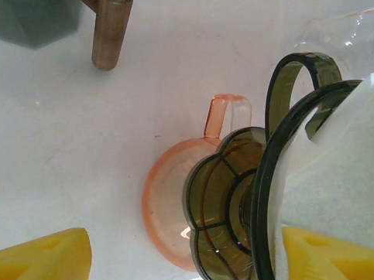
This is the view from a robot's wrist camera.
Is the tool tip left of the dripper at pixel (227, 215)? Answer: Yep.
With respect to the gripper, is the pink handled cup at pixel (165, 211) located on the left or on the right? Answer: left
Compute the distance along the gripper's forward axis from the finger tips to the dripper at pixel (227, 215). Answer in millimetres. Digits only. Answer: 60
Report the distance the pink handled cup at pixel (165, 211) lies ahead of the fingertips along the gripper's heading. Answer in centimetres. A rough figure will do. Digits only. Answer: 12
